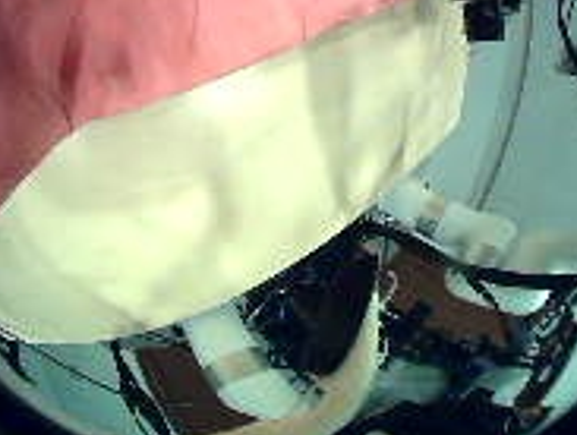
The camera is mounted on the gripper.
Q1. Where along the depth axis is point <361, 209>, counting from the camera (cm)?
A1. It's 46 cm away.

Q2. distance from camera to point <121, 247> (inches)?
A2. Depth: 9 in.

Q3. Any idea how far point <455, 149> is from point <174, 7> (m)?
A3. ~1.42 m

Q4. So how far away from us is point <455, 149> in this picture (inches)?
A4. Point <455, 149> sits about 44 in away.

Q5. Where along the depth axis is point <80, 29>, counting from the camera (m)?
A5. It's roughly 0.08 m from the lens.

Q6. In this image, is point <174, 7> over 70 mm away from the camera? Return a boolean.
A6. True

